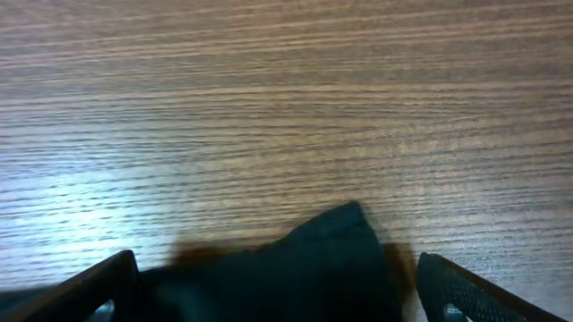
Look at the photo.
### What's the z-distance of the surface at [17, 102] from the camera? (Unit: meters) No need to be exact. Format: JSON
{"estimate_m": 0.12}

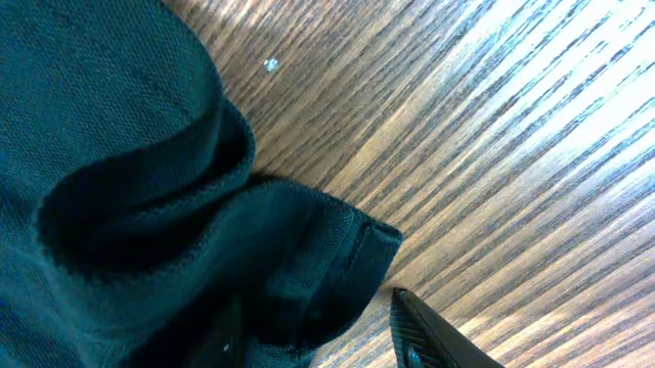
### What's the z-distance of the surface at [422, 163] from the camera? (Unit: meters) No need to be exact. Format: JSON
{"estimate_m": 0.08}

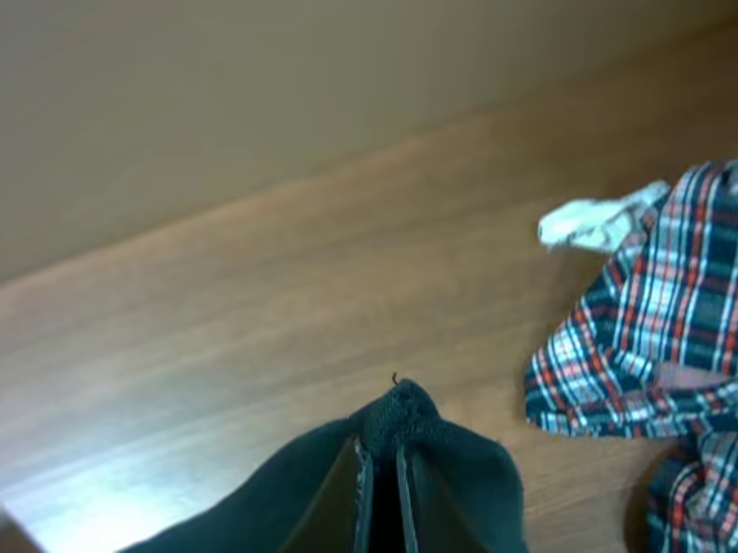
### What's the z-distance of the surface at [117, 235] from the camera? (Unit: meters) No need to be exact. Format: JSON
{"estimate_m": 0.56}

